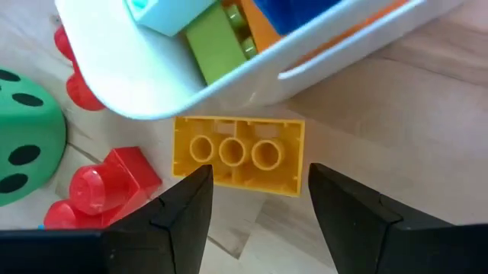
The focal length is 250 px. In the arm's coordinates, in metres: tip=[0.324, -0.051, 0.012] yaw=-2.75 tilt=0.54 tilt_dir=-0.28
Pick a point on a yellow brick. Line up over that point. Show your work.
Yellow brick: at (238, 155)
Where the gripper would land: (266, 177)
Offset right in the picture ≈ -0.014 m
Offset up in the picture ≈ 0.009 m
Picture right, in the arm's axes = (cos(yaw), sin(yaw)) = (cos(-2.75), sin(-2.75)) = (-0.924, -0.382)
Picture up, in the arm's axes = (-sin(yaw), cos(yaw)) = (0.382, -0.924)
Move = offset right * picture right + offset up * picture up = -0.014 * (-0.924, -0.382) + 0.009 * (0.382, -0.924) = (0.016, -0.003) m
Goal = tip + move = (0.324, -0.051) + (0.016, -0.003) = (0.340, -0.054) m
Distance to move = sqrt(0.016^2 + (-0.003)^2) = 0.016 m
Lined up already (within 0.02 m)? 0.016 < 0.02, so yes
